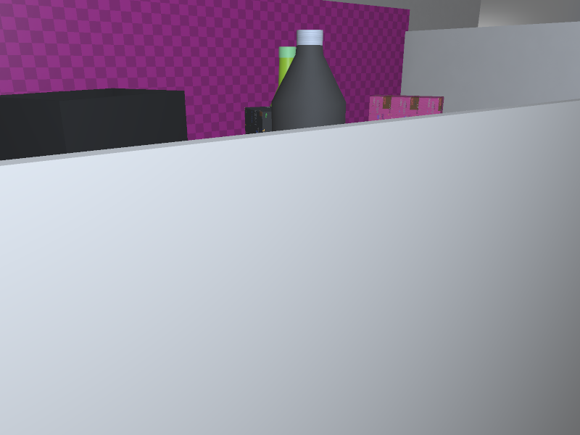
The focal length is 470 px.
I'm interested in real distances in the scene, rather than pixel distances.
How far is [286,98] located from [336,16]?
141.9cm

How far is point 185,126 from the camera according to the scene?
986 millimetres

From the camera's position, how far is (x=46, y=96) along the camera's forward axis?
0.900 meters

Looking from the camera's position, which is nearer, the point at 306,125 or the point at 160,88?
the point at 306,125

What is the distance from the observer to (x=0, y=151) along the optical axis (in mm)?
809

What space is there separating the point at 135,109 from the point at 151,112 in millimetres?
43

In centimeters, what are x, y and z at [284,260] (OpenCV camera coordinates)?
(-0.6, 4.6, 49.6)

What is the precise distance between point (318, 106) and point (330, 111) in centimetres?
1.6

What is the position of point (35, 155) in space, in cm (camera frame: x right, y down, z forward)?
(-41.7, -10.2, 77.0)

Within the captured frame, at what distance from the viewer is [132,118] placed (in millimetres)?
848

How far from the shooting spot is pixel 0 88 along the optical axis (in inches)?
46.21

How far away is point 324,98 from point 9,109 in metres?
0.558

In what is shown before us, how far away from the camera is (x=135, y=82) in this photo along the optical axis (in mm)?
1377

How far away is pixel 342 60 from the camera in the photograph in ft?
6.085

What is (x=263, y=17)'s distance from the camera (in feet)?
5.208

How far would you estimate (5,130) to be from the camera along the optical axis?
787 mm

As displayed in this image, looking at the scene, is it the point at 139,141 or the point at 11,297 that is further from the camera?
the point at 139,141

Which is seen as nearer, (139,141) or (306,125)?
(306,125)

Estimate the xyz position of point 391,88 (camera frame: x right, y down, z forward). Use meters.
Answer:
(0.447, -0.568, 2.072)

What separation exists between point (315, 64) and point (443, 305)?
0.427 metres

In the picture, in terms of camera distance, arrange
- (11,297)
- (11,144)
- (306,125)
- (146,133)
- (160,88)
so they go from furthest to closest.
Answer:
(160,88) → (146,133) → (11,144) → (306,125) → (11,297)

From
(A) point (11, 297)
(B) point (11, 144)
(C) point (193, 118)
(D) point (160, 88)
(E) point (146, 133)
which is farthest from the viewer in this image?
(C) point (193, 118)

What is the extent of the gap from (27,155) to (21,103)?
0.085 metres
